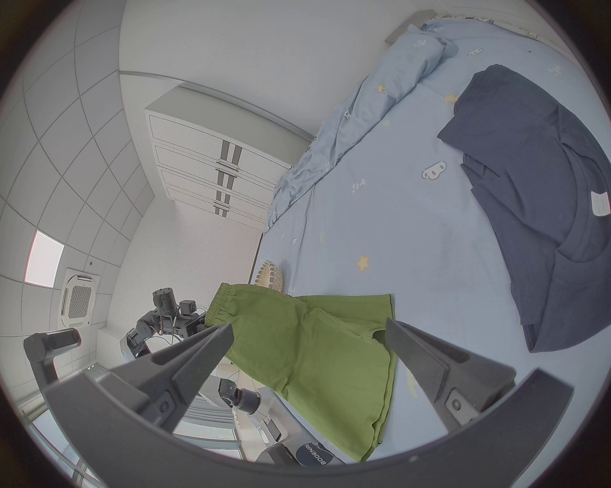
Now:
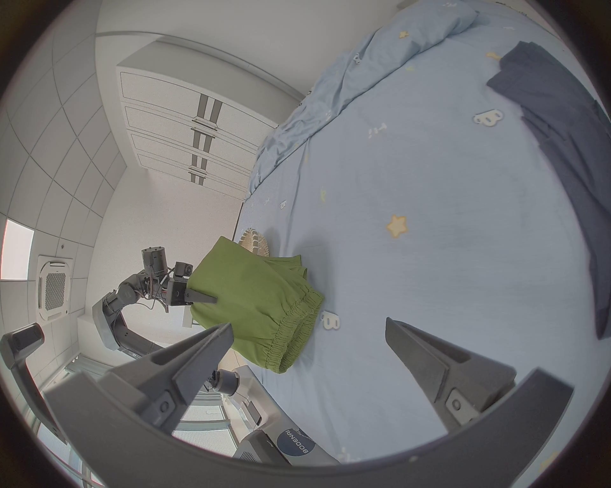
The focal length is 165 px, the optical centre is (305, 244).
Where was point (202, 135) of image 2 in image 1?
[226, 175]
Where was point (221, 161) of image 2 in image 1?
[243, 197]
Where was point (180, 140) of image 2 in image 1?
[205, 178]
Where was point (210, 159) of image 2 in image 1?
[232, 194]
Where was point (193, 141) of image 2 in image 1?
[217, 179]
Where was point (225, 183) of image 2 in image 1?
[246, 216]
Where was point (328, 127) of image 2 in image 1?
[327, 177]
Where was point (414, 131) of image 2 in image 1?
[381, 188]
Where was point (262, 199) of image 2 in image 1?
[279, 235]
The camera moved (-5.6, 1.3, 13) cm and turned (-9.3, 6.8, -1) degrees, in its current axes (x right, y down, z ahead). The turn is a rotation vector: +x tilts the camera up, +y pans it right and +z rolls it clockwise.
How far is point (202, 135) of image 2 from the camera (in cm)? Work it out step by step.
Same point in image 1: (226, 175)
Lens distortion: too large to triangulate
Depth by eye ≈ 121.1 cm
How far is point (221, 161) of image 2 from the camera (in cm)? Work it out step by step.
Same point in image 1: (243, 197)
Lens distortion: too large to triangulate
Depth by eye ≈ 156.4 cm
